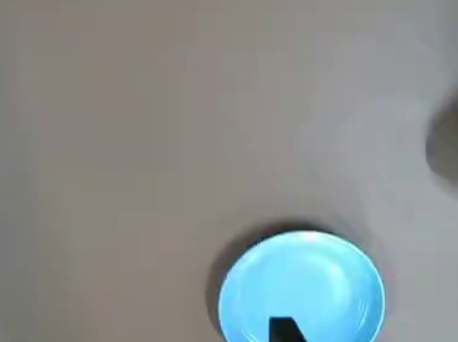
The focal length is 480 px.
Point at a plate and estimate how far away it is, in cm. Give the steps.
Pixel: (313, 278)
Edge pixels: (218, 303), (385, 300)
Size in the image = sqrt((385 - 218)**2 + (303 - 300)**2) = 167 px
Physical size ~ 19.4 cm
Distance from the camera = focal length * physical size / size in the image = 480 * 19.4 / 167 = 55.8 cm
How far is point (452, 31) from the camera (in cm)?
51.7
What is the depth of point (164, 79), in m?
0.545
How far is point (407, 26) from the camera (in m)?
0.518
